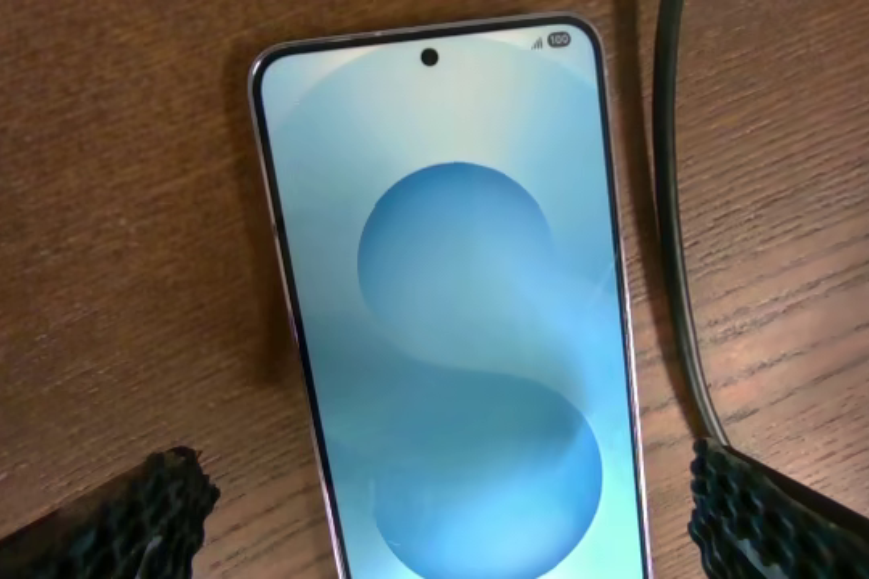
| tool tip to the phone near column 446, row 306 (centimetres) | 3.3 |
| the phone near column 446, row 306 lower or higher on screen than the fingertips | higher |
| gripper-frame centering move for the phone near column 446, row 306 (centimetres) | 0.1 to the left and 2.1 up |
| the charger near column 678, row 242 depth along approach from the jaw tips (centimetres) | 4.2 |
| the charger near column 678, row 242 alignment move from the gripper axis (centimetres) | 5.2 to the right and 2.9 up |
